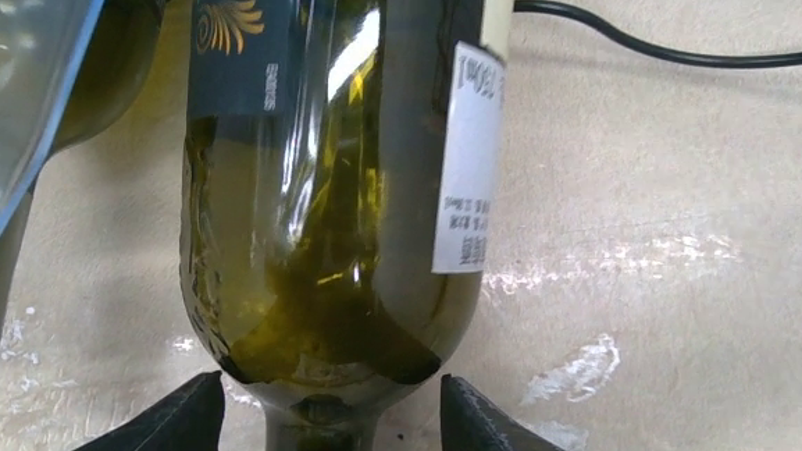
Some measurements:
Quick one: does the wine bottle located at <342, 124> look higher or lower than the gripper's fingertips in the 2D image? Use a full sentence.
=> In the 2D image, the wine bottle located at <342, 124> appears higher than the gripper's fingertips.
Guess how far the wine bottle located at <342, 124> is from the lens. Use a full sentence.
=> From the lens, the wine bottle located at <342, 124> is about 104 millimeters away.
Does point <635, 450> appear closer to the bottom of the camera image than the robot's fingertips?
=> Yes.
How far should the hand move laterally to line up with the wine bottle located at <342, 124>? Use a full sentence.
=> With respect to the gripper tips, the lateral displacement of the wine bottle located at <342, 124> is 5 millimeters to the right.
